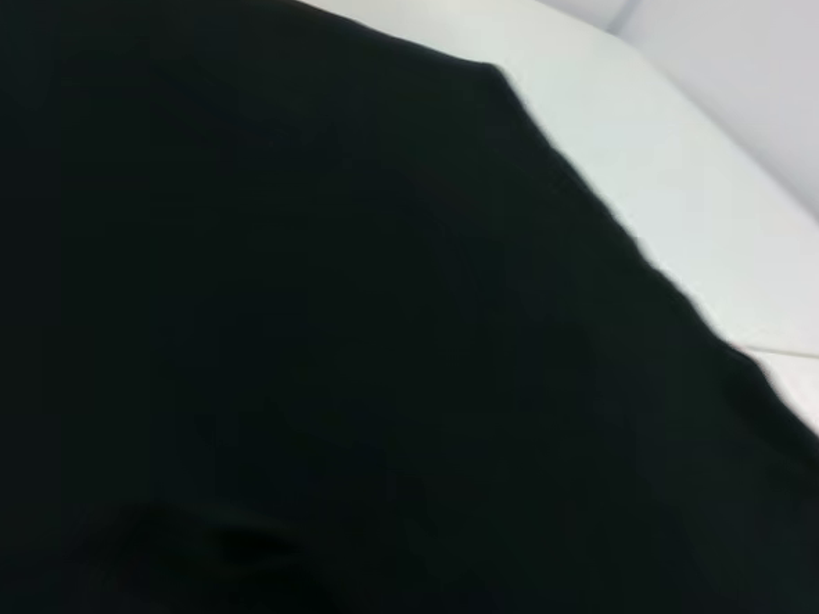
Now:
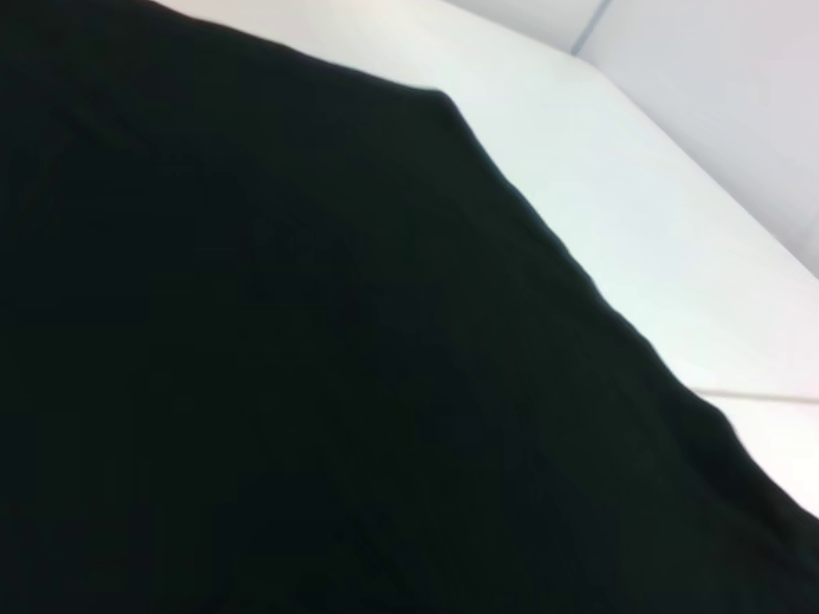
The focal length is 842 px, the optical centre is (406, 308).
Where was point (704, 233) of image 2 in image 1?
[739, 205]
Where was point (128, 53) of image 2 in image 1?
[221, 24]
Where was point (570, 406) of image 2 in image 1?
[625, 352]
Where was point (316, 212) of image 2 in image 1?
[394, 173]
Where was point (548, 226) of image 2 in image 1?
[597, 193]
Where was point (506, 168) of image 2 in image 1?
[555, 138]
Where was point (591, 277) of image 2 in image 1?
[638, 240]
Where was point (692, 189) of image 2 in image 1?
[726, 164]
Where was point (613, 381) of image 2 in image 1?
[662, 333]
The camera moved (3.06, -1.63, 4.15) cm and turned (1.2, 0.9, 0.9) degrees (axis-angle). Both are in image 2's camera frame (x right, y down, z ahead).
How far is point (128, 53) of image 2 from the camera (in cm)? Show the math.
Same point in image 1: (221, 24)
Lens distortion: small
With the camera's turn undone = (221, 24) rotated by (-1.2, -0.9, -0.9) degrees = (204, 46)
Shift in x = 204 - 128 = 76 px
Pixels from centre = 204 - 406 = -202 px
Depth = (focal length * move right - pixels from centre * move ahead) / shift = (842 * 3.06 - (-202) * 4.15) / 76 = (2576.52 - (-838.3)) / 76 = 3414.82 / 76 = 44.9 cm
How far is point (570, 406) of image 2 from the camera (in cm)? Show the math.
Same point in image 1: (625, 352)
Lens distortion: small
With the camera's turn undone = (625, 352) rotated by (-1.2, -0.9, -0.9) degrees = (612, 366)
Shift in x = 612 - 570 = 42 px
Pixels from centre = 612 - 406 = 206 px
Depth = (focal length * move right - pixels from centre * move ahead) / shift = (842 * 3.06 - 206 * 4.15) / 42 = (2576.52 - 854.9) / 42 = 1721.62 / 42 = 41.0 cm
